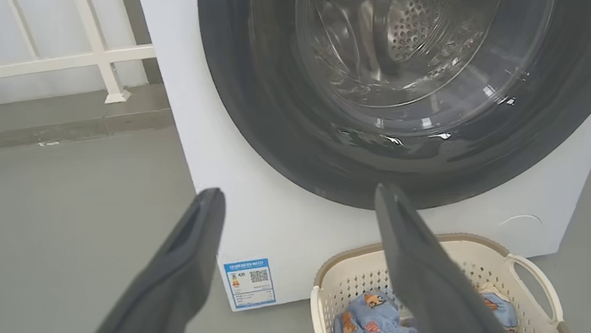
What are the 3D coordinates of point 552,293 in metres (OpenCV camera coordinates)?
(0.309, 0.153, 0.465)

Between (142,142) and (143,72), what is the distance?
24.7 centimetres

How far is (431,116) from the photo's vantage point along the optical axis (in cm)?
50.2

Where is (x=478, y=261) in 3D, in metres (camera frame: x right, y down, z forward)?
(0.269, 0.139, 0.572)

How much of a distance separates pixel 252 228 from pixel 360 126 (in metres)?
0.200

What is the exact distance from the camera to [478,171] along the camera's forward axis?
0.484 metres

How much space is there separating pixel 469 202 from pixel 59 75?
1250 mm

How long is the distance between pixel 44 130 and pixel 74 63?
212mm

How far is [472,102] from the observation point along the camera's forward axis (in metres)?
0.492

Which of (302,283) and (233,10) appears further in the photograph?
(302,283)

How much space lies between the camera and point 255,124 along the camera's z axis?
0.417 metres

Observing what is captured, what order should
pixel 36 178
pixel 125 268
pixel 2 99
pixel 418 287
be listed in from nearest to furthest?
pixel 418 287
pixel 125 268
pixel 36 178
pixel 2 99

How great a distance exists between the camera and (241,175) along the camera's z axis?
481mm

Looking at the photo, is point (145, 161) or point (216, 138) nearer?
point (216, 138)

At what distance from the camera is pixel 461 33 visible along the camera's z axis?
466 mm

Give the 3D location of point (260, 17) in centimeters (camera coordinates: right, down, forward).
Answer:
(-3.4, -14.5, 36.6)

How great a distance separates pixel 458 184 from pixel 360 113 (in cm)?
15.6

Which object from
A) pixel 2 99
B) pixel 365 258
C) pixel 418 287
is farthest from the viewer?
pixel 2 99

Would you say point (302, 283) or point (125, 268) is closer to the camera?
point (302, 283)

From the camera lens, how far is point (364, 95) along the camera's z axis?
483mm

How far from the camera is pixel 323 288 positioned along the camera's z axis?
1.765 feet

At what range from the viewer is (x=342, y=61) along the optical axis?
0.460 meters

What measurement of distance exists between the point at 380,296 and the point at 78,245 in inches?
24.15
